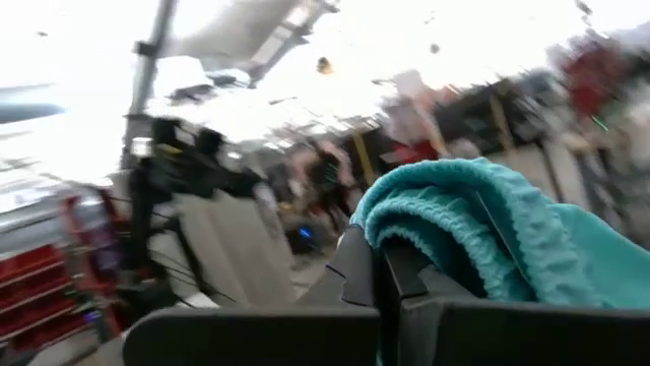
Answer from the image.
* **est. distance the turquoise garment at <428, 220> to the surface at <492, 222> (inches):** 0.7
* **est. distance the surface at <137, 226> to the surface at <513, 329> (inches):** 27.2
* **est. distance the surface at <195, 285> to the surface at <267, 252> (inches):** 46.2
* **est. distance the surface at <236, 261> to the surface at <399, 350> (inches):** 102.1
